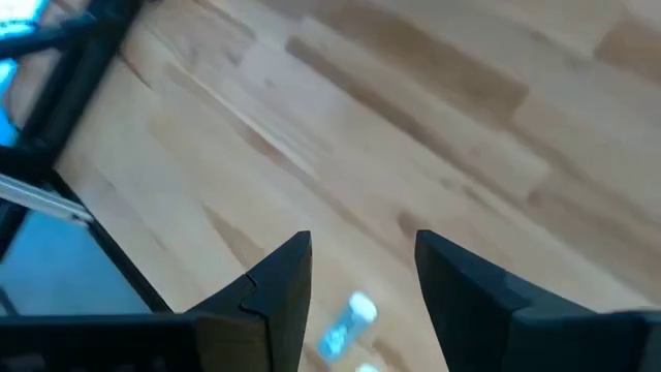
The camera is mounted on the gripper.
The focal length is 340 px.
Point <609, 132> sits 0.257 metres from the camera.
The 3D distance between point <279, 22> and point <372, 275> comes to 0.285 metres.
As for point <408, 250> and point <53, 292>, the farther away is point <53, 292>.
